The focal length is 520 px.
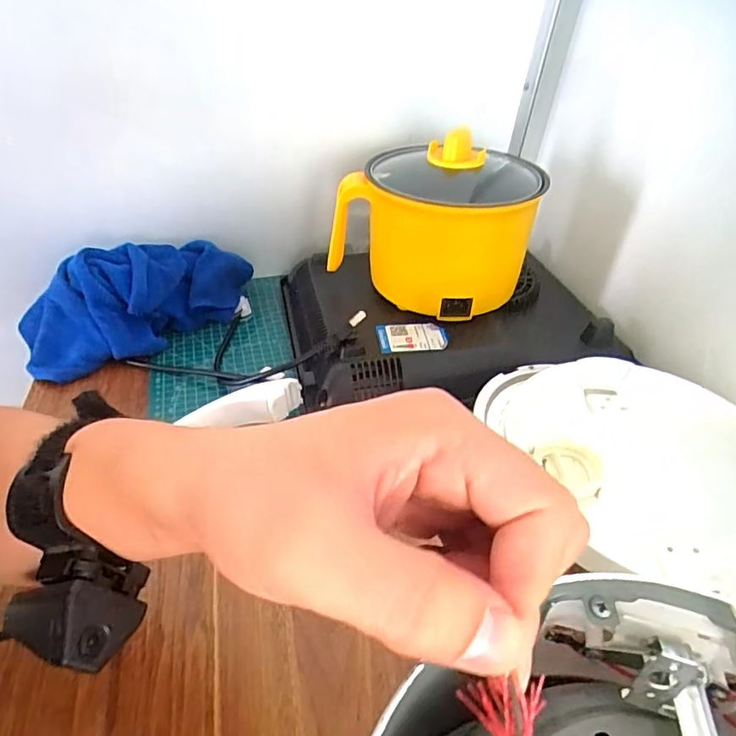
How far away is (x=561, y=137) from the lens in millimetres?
636

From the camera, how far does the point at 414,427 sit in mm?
150

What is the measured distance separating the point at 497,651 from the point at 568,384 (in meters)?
0.364

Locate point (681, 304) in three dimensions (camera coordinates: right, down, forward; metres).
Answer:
(0.296, -0.060, 0.496)

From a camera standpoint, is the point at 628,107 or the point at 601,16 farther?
the point at 628,107

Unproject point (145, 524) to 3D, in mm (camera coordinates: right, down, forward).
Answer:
(-85, 60, 200)

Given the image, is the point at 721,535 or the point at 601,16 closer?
the point at 721,535

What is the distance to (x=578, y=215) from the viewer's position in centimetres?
64.9

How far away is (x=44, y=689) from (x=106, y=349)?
0.322 m

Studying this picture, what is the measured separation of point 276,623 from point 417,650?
0.251 metres

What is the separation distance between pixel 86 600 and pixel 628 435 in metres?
0.382

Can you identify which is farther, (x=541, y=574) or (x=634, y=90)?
(x=634, y=90)

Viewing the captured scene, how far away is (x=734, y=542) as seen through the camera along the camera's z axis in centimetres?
34.1

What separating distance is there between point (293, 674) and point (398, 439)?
237 millimetres

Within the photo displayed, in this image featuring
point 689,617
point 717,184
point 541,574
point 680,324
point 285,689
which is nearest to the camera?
point 541,574

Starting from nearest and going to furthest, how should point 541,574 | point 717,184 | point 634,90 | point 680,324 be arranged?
1. point 541,574
2. point 680,324
3. point 634,90
4. point 717,184

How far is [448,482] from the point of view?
0.488 feet

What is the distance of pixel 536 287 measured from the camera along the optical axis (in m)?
0.602

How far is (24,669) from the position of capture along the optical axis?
1.056 feet

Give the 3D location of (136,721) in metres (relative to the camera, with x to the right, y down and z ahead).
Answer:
(-0.132, 0.201, 0.299)

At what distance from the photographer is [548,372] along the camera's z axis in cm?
45.8

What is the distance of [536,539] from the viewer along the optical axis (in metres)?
0.138

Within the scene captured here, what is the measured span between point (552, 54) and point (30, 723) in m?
0.743
